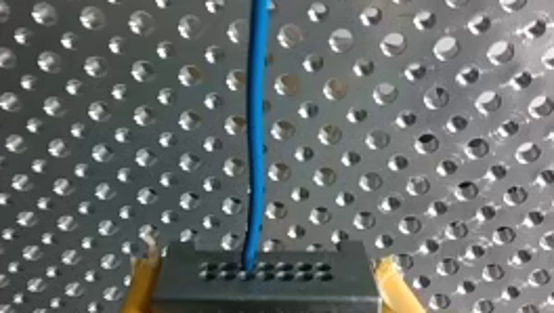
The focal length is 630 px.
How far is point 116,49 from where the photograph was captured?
0.262m

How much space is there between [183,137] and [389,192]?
3.64 inches

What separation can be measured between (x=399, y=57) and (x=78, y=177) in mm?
152

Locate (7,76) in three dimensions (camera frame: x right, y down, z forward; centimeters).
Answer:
(-11.5, -3.4, 27.0)

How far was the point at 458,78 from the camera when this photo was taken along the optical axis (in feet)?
0.831

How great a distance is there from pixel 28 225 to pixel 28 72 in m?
0.079

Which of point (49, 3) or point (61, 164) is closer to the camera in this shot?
point (49, 3)

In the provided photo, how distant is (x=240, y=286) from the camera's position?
114 millimetres

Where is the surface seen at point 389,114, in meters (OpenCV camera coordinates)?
(0.046, -0.017, 0.261)

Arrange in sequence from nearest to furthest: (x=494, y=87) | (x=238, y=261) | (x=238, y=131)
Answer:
(x=238, y=261) → (x=494, y=87) → (x=238, y=131)

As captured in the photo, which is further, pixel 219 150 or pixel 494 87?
pixel 219 150

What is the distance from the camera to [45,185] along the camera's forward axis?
11.50 inches

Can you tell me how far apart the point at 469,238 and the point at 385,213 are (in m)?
0.039

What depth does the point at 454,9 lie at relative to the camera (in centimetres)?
24.1

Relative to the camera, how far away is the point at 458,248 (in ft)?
0.933

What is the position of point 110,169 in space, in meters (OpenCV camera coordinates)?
(-0.076, 0.006, 0.285)

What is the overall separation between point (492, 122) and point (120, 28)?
0.154 m

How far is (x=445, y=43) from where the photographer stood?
248 millimetres

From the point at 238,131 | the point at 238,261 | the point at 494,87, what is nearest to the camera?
the point at 238,261

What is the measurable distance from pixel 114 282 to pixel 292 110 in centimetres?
13.0

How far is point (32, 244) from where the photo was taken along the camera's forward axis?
12.10 inches

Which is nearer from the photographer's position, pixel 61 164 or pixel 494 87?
pixel 494 87

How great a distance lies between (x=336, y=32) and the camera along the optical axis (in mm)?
250
